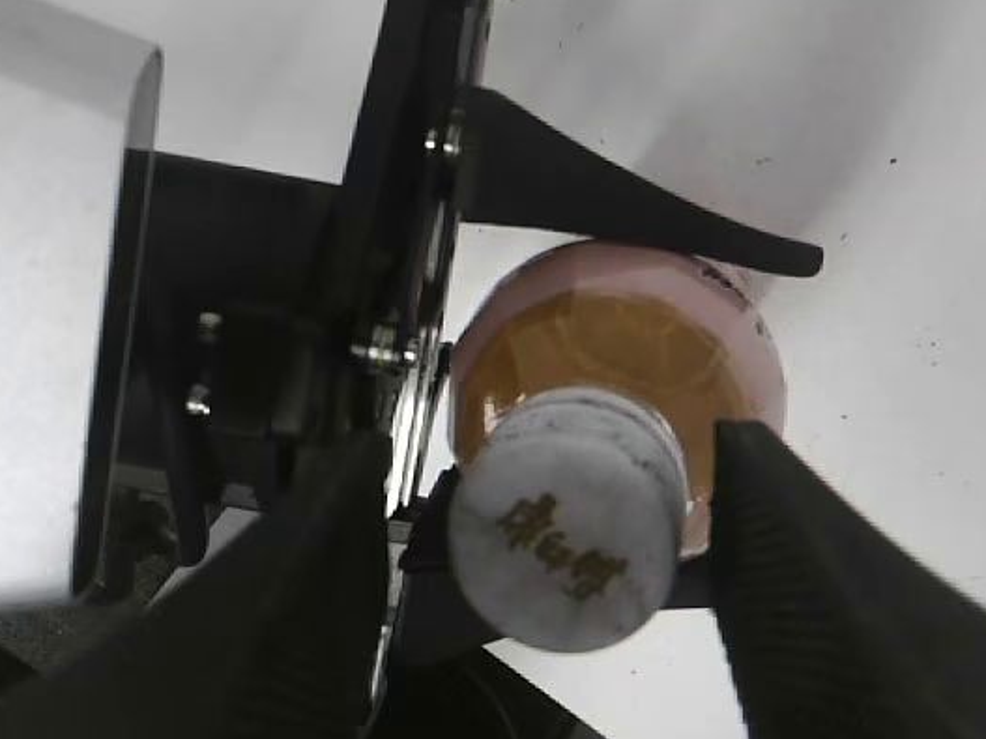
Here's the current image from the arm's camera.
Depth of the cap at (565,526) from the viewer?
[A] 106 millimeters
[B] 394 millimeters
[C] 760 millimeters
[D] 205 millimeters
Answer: [A]
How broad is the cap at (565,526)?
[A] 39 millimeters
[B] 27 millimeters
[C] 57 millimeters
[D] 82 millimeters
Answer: [B]
